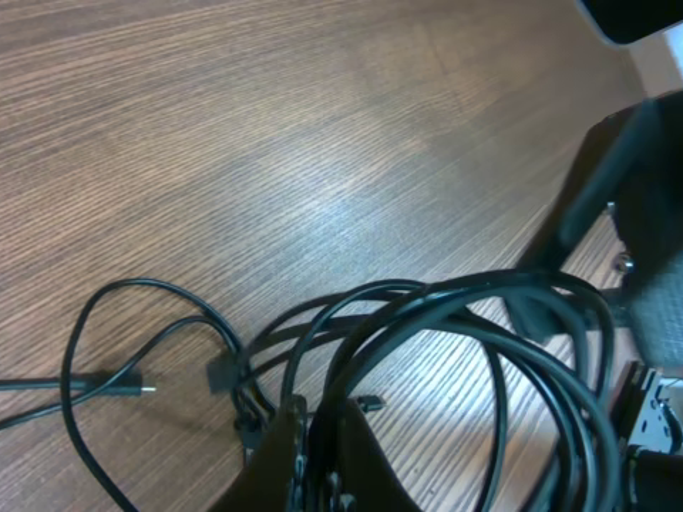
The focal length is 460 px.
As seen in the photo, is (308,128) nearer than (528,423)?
Yes

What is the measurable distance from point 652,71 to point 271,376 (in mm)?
779

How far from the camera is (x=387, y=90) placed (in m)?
0.376

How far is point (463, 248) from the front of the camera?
397mm

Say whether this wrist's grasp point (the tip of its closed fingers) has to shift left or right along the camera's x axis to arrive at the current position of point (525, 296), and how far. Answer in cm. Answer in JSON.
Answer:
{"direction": "right", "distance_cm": 5.1}

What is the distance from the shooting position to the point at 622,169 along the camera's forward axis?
13.2cm

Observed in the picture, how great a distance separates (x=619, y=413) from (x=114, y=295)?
0.501 metres

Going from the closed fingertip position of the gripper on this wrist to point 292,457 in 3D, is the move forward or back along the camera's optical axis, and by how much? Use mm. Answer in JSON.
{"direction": "back", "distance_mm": 28}

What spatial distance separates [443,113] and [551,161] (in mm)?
174

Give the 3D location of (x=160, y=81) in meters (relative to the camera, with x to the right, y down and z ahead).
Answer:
(-0.105, -0.101, 0.262)

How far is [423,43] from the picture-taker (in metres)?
0.416

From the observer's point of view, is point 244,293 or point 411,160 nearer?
point 244,293

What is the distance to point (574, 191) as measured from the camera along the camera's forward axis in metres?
0.129

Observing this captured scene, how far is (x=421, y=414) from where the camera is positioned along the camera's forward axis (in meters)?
0.336

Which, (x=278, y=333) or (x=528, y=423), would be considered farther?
(x=528, y=423)

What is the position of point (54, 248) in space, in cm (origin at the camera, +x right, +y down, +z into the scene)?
(-13.8, -0.4, 21.5)

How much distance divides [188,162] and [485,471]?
0.318 m

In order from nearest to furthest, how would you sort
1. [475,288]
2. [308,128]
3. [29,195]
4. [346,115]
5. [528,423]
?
[475,288]
[29,195]
[308,128]
[346,115]
[528,423]

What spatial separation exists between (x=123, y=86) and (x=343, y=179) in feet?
0.498

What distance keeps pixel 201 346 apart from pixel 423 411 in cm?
17.4

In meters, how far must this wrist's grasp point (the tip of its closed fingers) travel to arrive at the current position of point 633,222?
0.112

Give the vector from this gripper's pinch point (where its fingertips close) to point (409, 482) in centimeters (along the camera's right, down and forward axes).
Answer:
(5.1, 12.2, 22.2)

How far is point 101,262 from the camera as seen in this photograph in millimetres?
226

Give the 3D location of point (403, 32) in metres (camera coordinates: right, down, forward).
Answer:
(0.053, -0.195, 0.402)

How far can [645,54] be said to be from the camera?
72.0 cm

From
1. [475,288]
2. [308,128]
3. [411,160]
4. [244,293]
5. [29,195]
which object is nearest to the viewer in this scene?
[475,288]

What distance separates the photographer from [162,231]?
0.247 meters
